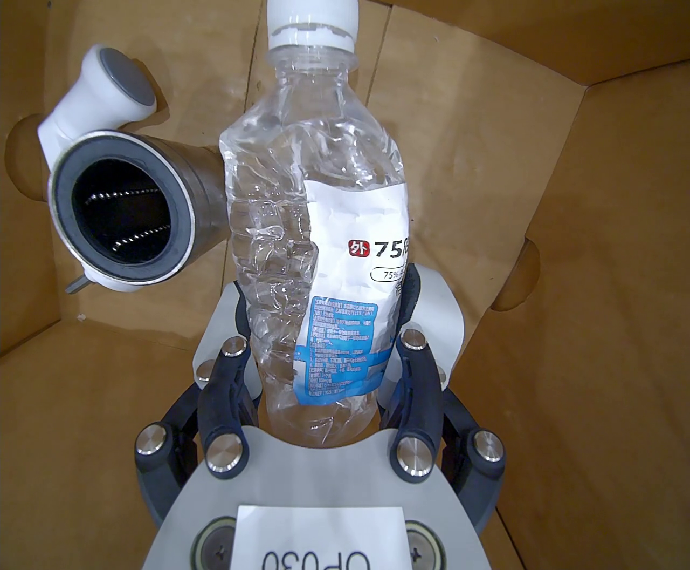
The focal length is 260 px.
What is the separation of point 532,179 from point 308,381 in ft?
0.550

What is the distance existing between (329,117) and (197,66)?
0.313ft

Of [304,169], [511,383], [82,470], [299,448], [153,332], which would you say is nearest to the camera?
[299,448]

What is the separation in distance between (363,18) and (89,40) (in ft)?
0.454

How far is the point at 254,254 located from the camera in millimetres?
94

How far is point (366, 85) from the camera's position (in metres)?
0.125

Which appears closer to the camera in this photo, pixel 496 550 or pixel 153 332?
pixel 496 550

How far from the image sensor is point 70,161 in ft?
0.256

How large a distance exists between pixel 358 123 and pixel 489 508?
11.2cm

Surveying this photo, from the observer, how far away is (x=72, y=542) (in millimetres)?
82

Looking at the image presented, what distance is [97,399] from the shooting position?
133 millimetres

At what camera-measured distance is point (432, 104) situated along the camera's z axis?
12.8cm

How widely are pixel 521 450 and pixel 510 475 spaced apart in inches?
0.62

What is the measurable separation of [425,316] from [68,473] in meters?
0.156

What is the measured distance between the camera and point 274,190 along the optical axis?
87 millimetres

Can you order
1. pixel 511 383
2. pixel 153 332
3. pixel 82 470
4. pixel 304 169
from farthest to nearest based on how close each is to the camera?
pixel 153 332 > pixel 511 383 > pixel 82 470 > pixel 304 169

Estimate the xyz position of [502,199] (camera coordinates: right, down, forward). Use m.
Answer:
(0.105, -0.049, 0.145)

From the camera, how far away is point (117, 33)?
116 millimetres

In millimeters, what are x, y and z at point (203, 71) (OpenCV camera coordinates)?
(-60, -107, 124)

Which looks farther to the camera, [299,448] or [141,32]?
[141,32]

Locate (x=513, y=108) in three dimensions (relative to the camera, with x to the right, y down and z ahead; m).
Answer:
(0.103, -0.095, 0.127)

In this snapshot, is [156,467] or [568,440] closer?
[156,467]

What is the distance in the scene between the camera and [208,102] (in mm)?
129
